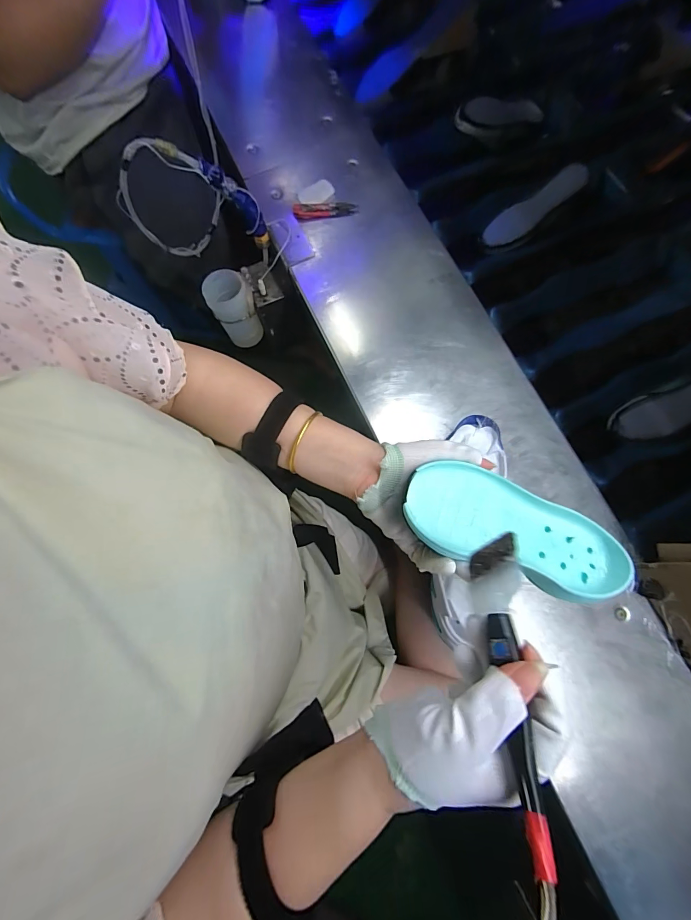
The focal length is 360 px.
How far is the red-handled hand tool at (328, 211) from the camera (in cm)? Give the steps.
Edge pixels: (292, 212), (357, 210)
Actual span across the view ≈ 10.6 cm
Span in the image = sqrt((357 - 292)^2 + (212 - 210)^2) = 65 px
Distance = focal length * actual span / span in the image = 360 * 10.6 / 65 = 58.7 cm
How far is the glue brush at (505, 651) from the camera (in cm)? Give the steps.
Edge pixels: (496, 538), (538, 881)
Actual span across the view ≈ 20.3 cm
Span in the image = sqrt((538 - 496)^2 + (881 - 538)^2) = 346 px
Distance = focal length * actual span / span in the image = 360 * 20.3 / 346 = 21.1 cm
